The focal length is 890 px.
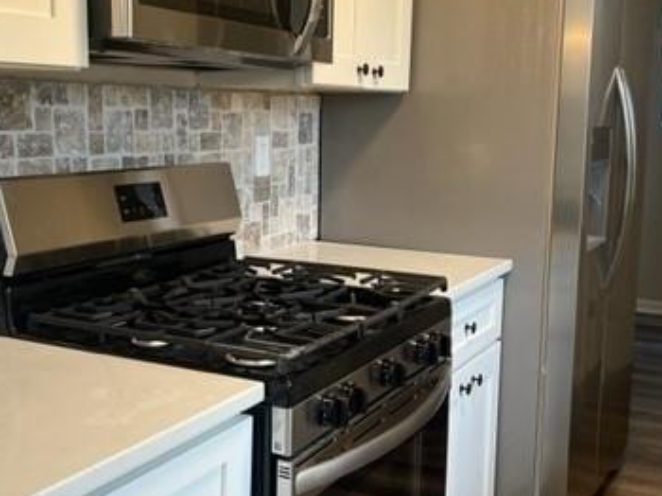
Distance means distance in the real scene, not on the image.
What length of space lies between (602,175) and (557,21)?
47 centimetres

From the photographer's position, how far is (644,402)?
408 cm

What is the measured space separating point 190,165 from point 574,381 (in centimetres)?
130

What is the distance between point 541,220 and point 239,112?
886 mm

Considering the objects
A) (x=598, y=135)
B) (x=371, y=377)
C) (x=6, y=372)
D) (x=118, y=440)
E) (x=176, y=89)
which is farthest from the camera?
(x=598, y=135)

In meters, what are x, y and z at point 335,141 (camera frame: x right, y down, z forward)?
(0.01, -0.33, 2.78)

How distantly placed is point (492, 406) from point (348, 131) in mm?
929

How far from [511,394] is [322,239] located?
0.75 m

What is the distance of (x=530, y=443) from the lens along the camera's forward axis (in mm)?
2590

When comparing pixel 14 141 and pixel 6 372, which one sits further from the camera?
pixel 14 141

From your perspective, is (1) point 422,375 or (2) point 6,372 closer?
(2) point 6,372

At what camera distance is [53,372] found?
136 cm

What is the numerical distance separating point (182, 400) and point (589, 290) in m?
1.71

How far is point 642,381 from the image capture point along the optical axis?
439 cm

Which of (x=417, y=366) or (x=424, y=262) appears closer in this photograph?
(x=417, y=366)

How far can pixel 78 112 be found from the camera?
183cm

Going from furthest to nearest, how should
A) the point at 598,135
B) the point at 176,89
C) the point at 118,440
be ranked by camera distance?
1. the point at 598,135
2. the point at 176,89
3. the point at 118,440

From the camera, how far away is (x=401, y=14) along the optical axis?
250 centimetres

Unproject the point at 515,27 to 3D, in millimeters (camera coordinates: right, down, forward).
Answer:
(505, -605, 2467)

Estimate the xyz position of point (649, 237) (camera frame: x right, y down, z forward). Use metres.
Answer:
(2.02, -0.07, 5.74)

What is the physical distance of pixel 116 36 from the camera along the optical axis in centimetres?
142

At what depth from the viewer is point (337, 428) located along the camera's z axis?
57.7 inches

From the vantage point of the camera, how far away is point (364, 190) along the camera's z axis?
2.76 meters
